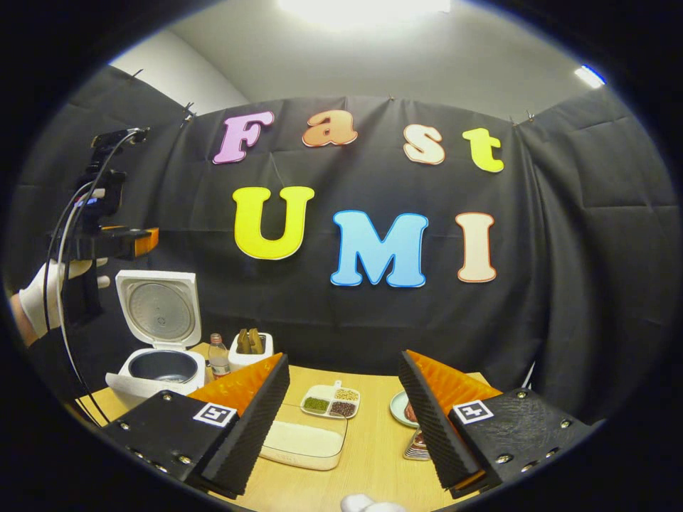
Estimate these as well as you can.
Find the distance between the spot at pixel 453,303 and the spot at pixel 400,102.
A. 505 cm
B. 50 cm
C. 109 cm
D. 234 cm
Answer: C. 109 cm
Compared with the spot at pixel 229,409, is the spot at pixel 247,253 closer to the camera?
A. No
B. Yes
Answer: A. No
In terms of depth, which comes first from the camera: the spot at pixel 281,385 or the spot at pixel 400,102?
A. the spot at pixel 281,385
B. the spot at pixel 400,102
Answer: A. the spot at pixel 281,385
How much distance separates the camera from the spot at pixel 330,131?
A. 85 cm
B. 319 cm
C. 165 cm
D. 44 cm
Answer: A. 85 cm
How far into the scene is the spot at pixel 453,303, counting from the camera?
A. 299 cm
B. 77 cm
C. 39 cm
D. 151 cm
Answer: B. 77 cm
